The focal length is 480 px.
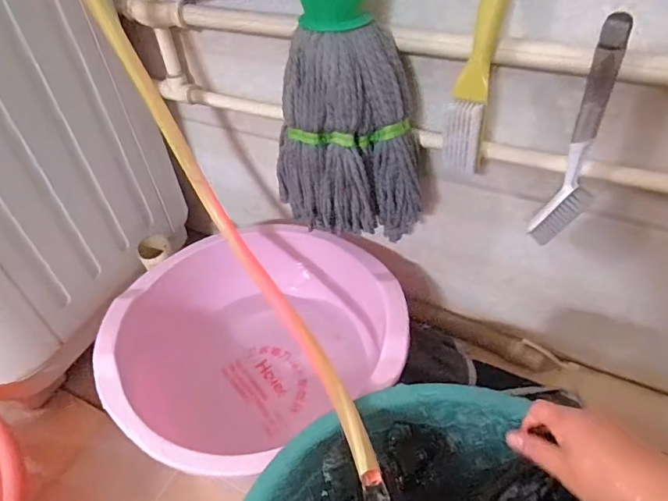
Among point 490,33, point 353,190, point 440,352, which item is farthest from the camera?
point 440,352

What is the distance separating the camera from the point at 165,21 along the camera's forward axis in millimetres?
613

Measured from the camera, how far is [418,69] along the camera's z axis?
1.809 ft

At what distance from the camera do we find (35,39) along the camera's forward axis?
1.743 feet

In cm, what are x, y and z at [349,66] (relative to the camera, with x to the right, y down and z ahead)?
(1.5, -18.0, 46.5)

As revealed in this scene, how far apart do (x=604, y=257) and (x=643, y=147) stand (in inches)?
6.65

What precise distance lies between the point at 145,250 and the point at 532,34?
0.588 metres

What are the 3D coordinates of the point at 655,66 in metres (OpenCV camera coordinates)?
(0.295, -0.169, 0.437)

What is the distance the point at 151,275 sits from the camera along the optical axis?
0.706 m

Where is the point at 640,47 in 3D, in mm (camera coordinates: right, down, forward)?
(280, -186, 434)

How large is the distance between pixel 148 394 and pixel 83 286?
0.631 ft

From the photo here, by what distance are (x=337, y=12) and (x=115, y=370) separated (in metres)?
0.484

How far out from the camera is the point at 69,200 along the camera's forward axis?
0.626m

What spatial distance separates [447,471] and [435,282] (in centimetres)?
34.5

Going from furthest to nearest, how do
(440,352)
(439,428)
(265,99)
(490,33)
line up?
1. (440,352)
2. (265,99)
3. (439,428)
4. (490,33)

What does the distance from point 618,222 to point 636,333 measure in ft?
0.707

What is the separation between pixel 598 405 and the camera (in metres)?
0.703

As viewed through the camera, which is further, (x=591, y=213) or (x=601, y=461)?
(x=591, y=213)

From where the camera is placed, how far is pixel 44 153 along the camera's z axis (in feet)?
1.887

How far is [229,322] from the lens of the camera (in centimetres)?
77.6

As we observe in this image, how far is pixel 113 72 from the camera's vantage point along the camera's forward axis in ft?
2.094

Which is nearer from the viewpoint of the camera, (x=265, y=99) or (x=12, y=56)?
(x=12, y=56)

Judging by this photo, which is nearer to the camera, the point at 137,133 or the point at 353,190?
the point at 353,190
